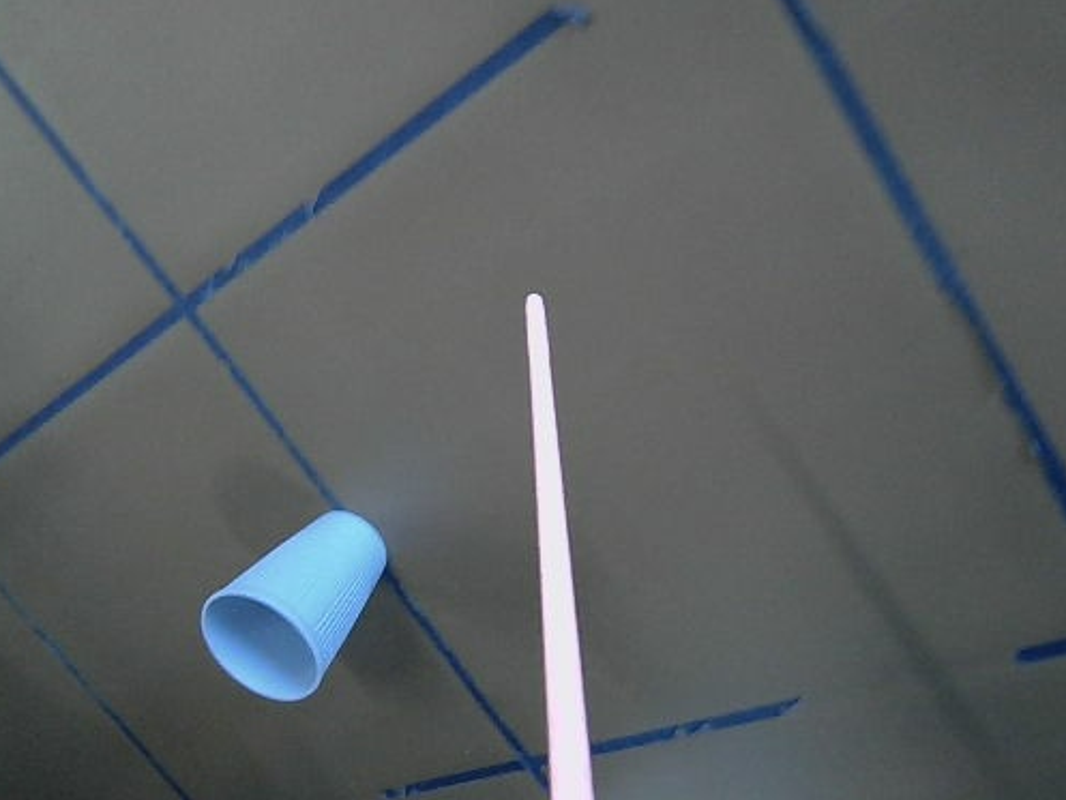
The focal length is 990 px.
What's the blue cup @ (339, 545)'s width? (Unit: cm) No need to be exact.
I'd estimate 7 cm.
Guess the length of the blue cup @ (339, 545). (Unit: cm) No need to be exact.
Looks like 13 cm.
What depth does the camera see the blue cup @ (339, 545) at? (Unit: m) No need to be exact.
Depth: 0.62 m.
